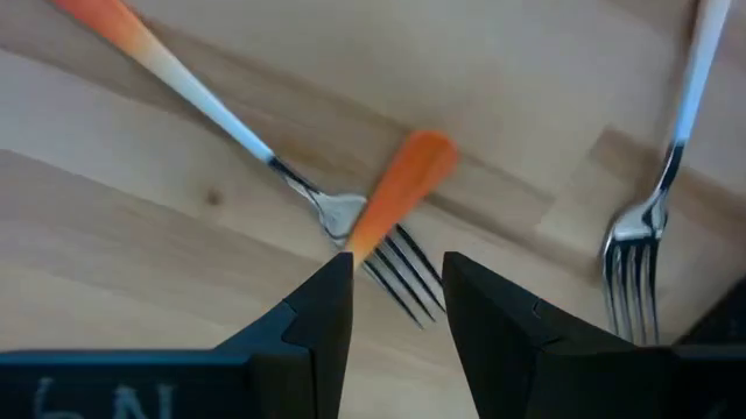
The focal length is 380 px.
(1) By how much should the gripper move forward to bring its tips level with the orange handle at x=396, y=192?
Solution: 0.029 metres
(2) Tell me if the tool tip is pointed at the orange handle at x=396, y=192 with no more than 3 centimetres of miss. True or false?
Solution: True
